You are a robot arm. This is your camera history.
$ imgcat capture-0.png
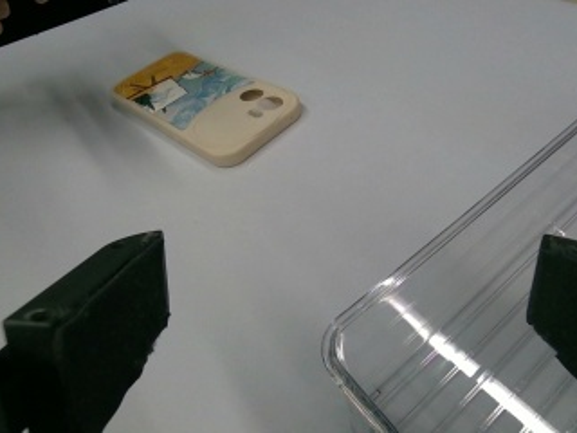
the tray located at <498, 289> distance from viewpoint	0.17m.
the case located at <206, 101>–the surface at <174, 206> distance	0.10m.
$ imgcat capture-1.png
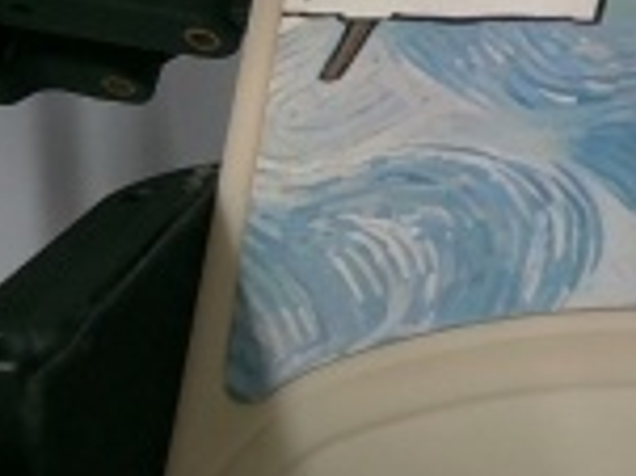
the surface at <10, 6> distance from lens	0.13m.
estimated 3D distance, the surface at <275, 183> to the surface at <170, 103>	0.14m.
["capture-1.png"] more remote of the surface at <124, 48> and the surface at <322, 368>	The surface at <124, 48>.
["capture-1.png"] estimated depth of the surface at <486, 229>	0.07m.
